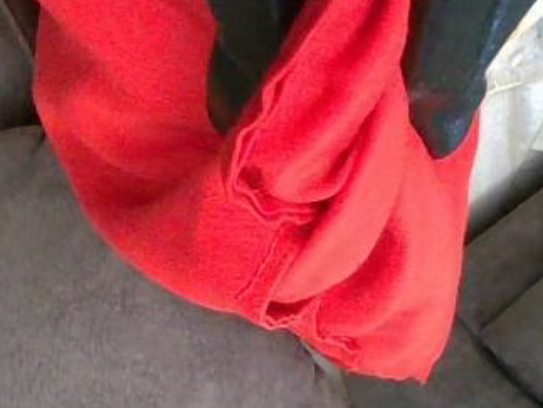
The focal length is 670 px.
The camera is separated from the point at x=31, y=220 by 9 in.
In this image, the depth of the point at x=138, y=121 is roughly 5 in.
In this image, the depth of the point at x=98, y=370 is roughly 9 in.
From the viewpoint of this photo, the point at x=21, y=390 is 9 in away.
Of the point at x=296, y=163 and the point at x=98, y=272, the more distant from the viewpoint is the point at x=98, y=272.
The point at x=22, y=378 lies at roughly 9 in from the camera.
